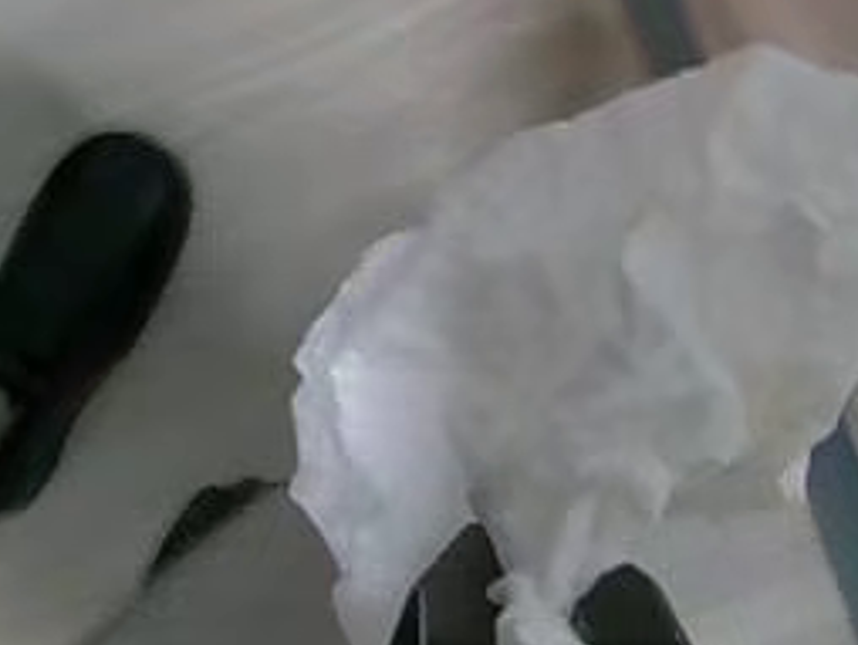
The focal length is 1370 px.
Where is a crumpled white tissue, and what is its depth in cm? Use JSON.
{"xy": [626, 319], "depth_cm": 9.6}
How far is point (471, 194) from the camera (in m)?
0.110
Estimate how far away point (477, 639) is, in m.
0.082
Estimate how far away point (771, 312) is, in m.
0.095
